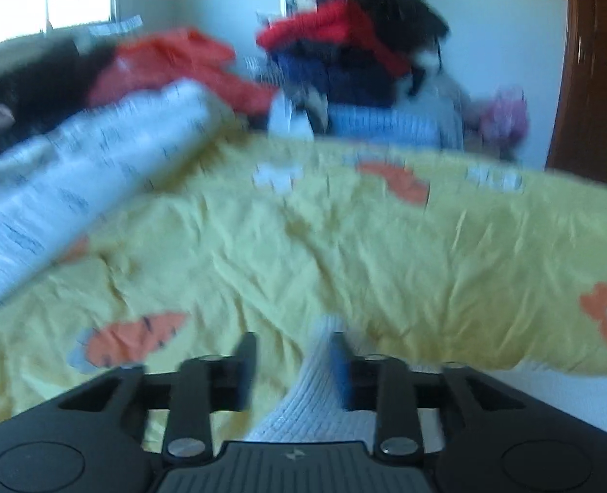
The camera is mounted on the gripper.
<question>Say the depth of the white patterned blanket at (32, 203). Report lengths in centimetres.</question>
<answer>29.7</answer>
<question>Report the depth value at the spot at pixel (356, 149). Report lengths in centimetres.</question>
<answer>57.9</answer>
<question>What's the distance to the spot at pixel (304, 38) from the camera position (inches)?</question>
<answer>55.8</answer>
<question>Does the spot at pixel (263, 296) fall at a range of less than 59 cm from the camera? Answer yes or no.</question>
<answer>Yes</answer>
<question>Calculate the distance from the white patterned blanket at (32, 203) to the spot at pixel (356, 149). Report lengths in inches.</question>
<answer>18.6</answer>
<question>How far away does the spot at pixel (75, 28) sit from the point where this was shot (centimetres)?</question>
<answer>153.1</answer>
